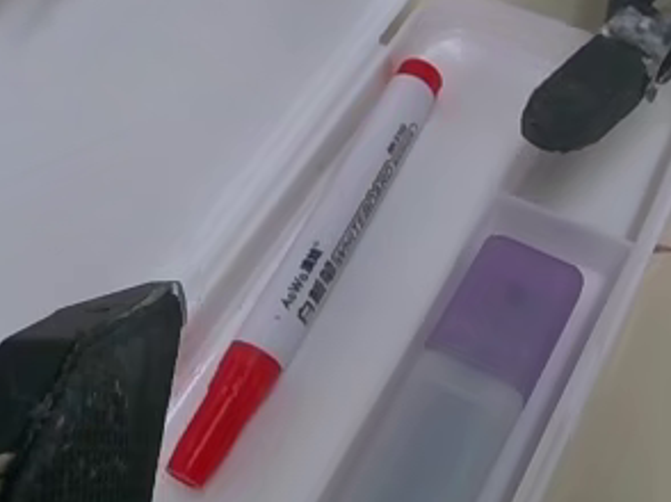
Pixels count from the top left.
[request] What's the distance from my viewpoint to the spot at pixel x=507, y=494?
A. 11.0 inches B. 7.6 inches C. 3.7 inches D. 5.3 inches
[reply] B. 7.6 inches
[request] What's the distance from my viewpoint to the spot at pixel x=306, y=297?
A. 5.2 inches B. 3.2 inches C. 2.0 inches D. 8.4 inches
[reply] D. 8.4 inches
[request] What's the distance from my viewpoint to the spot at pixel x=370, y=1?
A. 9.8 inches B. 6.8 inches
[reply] A. 9.8 inches
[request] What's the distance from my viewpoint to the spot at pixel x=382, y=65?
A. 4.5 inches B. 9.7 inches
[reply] B. 9.7 inches
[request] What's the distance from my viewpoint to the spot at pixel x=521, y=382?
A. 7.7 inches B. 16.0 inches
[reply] A. 7.7 inches
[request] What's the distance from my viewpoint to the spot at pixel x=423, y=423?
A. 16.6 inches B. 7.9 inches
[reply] B. 7.9 inches
